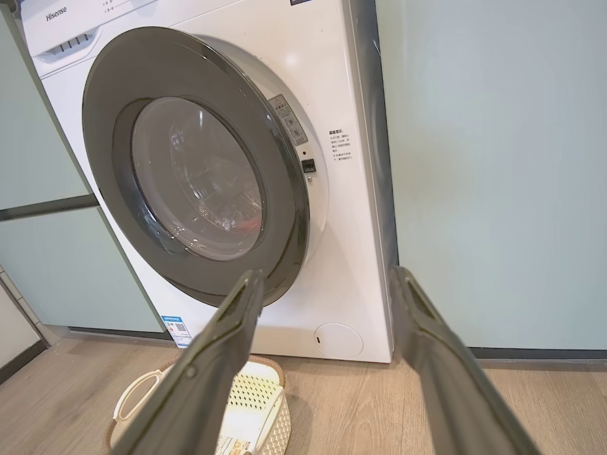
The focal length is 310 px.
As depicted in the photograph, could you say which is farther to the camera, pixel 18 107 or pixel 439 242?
pixel 18 107

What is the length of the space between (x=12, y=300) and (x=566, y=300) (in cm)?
154.9

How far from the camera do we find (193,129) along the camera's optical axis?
58.3 centimetres

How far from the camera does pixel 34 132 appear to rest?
27.11 inches

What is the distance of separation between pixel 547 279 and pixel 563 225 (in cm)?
10.3

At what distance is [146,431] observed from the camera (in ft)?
0.182

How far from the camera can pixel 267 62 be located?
18.62 inches

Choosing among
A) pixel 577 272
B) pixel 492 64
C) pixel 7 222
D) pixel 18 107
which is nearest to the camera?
pixel 492 64

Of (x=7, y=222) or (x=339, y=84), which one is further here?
(x=7, y=222)

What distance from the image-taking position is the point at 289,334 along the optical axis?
74.1cm

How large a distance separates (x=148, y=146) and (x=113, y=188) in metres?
0.121

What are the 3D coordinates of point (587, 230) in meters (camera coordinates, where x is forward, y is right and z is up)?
(0.446, 0.449, -0.006)

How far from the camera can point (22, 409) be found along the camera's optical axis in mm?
887

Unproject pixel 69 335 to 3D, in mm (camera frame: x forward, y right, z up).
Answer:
(1189, -882, -408)

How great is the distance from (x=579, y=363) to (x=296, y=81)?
0.803 m

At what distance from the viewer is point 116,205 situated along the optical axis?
674 mm

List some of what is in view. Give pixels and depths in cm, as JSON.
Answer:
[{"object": "door", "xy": [110, 114], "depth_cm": 58.1}]

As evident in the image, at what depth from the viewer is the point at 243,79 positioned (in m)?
0.429
